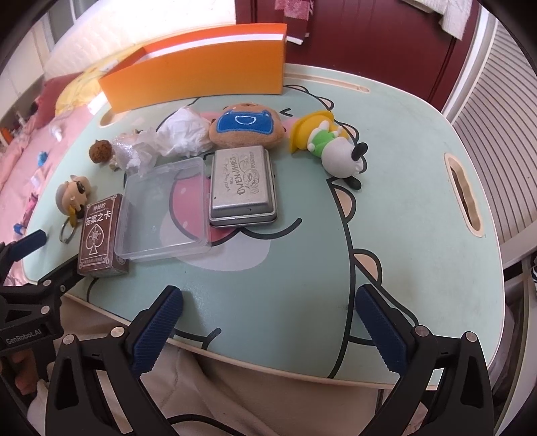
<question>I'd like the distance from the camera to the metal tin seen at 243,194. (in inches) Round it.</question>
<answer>4 inches.</answer>
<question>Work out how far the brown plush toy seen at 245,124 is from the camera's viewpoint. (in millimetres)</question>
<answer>127 millimetres.</answer>
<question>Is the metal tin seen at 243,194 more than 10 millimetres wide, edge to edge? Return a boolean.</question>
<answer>True</answer>
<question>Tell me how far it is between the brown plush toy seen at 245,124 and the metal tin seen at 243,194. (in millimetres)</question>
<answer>54 millimetres.</answer>
